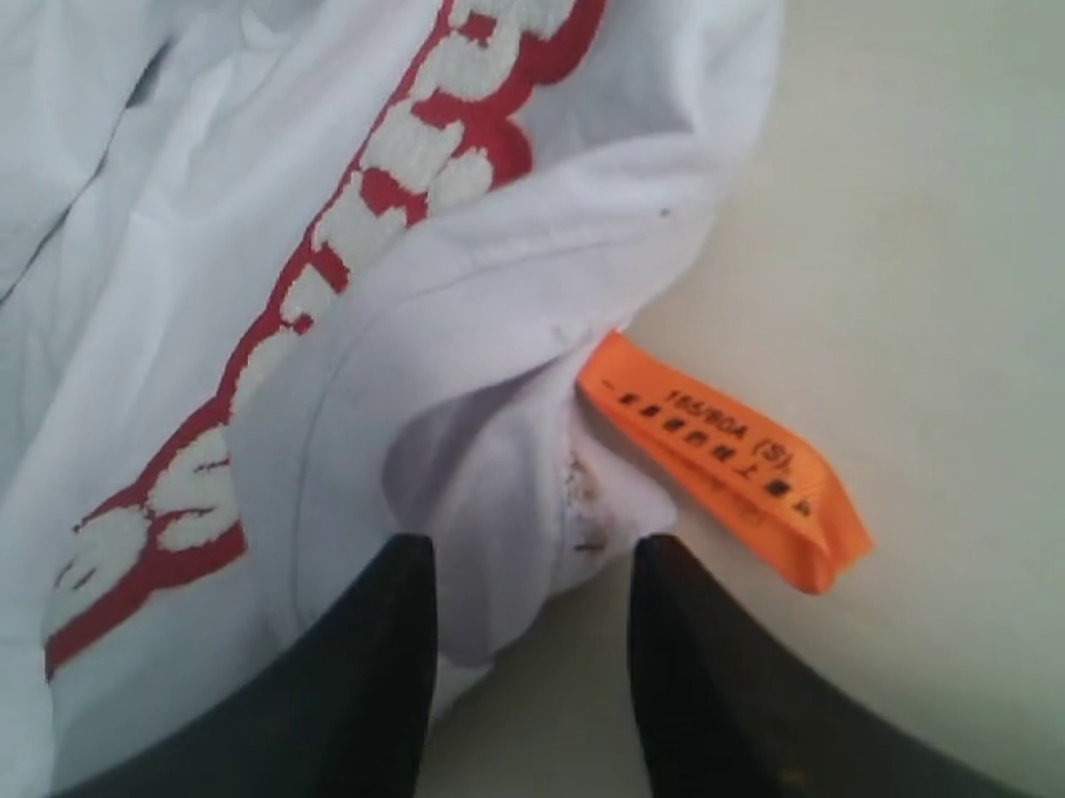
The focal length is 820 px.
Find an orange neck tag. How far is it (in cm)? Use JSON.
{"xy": [759, 477], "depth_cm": 12.0}
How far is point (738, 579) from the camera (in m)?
0.142
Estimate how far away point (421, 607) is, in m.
0.104
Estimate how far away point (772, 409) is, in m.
0.148
